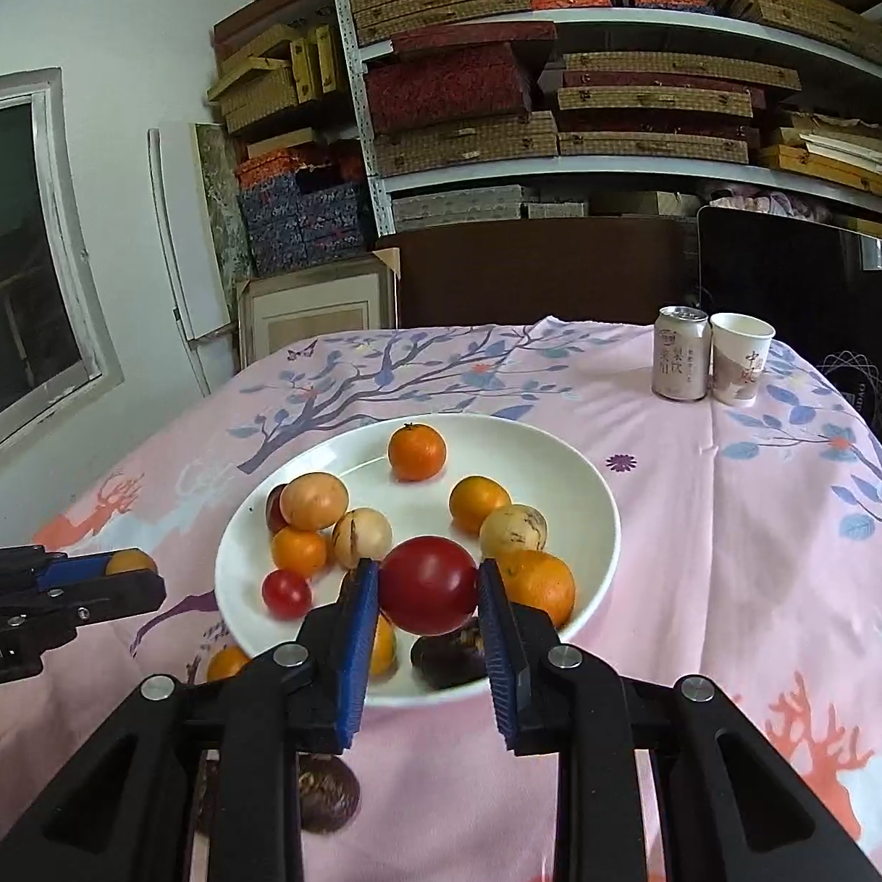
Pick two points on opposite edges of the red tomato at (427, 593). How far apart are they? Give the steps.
Actual span: about 3.1 cm
Edges: (427, 536), (427, 634)
Span in pixels = 634 - 536 = 98 px
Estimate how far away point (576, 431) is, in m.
0.395
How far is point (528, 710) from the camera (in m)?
0.066
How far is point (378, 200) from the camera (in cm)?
120.6
